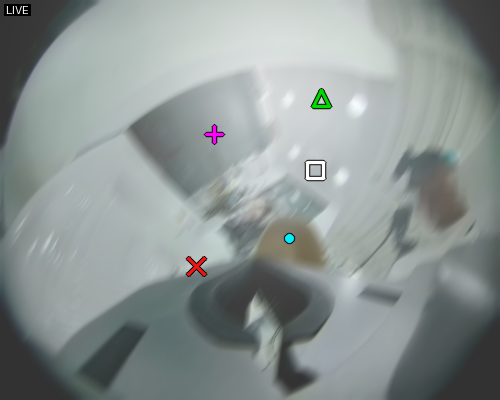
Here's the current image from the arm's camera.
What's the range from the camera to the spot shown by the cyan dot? 0.15 m
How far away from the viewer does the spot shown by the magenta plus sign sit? 0.51 m
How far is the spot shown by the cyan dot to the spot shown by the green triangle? 4.50 m
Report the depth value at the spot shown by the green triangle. 2.68 m
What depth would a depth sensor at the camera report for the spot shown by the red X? 0.51 m
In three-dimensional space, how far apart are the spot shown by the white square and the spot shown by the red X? 5.50 m
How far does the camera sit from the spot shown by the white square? 4.79 m
